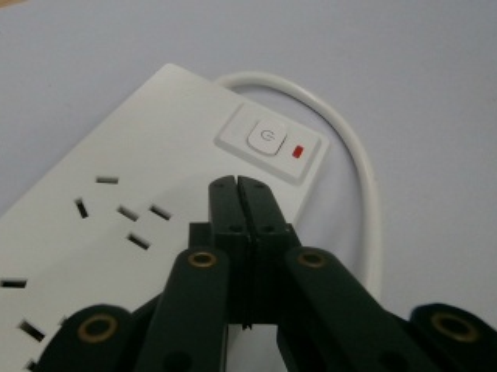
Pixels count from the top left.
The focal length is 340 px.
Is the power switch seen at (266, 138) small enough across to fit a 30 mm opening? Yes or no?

yes

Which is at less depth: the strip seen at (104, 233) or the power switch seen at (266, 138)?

the strip

